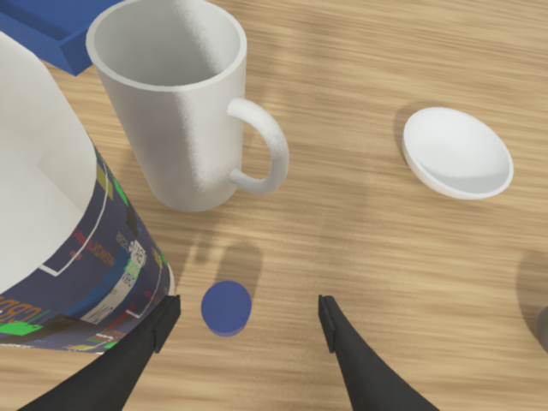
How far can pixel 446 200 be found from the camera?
0.821ft

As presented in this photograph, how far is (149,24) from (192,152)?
0.07 meters

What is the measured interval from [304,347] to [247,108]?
0.14 metres

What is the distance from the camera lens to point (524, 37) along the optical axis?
39.3cm

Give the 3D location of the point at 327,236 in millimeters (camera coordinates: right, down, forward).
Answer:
(40, 23, 221)

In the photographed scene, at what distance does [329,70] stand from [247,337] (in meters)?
0.27

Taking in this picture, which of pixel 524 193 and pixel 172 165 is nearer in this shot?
pixel 172 165

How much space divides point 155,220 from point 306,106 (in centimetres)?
17.1

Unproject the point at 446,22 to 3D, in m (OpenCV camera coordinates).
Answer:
(0.223, -0.236, 0.386)

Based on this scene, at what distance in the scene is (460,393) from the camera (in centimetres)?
18.2

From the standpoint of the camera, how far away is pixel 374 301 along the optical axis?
202 mm

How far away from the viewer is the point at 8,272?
0.205ft

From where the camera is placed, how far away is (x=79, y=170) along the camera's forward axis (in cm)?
7.2

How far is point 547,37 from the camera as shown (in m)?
0.40

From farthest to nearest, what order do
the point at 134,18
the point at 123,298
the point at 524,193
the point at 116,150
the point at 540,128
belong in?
the point at 540,128, the point at 524,193, the point at 116,150, the point at 134,18, the point at 123,298

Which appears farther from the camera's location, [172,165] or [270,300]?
[270,300]

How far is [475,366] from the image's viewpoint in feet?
0.63
